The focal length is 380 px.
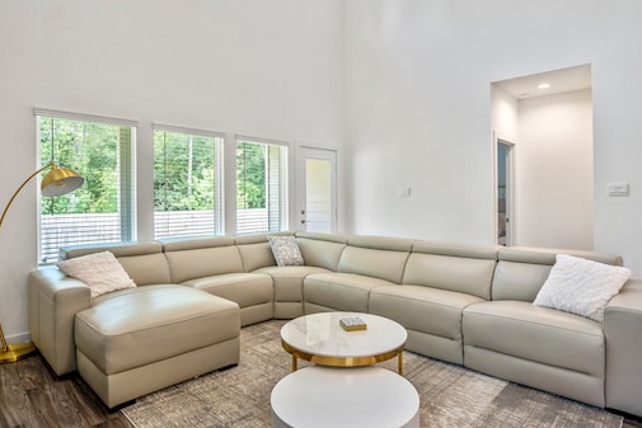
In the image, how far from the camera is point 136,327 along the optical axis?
240 centimetres

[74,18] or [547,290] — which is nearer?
[547,290]

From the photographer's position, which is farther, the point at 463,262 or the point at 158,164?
the point at 158,164

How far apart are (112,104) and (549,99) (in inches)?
220

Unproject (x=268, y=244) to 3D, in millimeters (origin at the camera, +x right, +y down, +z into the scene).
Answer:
(-644, 377, 4754)

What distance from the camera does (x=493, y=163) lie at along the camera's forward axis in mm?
4895

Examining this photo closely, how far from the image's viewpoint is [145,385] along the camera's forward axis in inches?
96.3

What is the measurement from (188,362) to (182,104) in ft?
10.0

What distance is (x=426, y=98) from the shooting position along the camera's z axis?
547 centimetres

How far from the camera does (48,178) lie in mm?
2934

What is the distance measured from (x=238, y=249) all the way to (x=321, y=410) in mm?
2984

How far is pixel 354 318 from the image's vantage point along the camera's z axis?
8.40ft

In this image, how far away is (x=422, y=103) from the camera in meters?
5.52

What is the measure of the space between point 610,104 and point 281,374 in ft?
13.7

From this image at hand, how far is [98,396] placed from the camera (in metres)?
2.46

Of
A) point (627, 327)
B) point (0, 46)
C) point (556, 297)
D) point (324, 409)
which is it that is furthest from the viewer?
point (0, 46)

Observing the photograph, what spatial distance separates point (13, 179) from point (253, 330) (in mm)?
2520

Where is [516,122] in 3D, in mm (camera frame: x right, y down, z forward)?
(2902, -1357, 5643)

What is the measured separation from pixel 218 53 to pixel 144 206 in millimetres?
2142

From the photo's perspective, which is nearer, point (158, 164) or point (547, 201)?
point (158, 164)

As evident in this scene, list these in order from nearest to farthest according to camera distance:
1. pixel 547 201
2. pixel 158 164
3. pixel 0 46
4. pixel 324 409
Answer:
pixel 324 409
pixel 0 46
pixel 158 164
pixel 547 201

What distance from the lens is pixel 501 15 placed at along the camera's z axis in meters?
4.70

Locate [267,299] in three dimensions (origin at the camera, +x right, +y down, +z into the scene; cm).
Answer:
(-55, 88, 398)
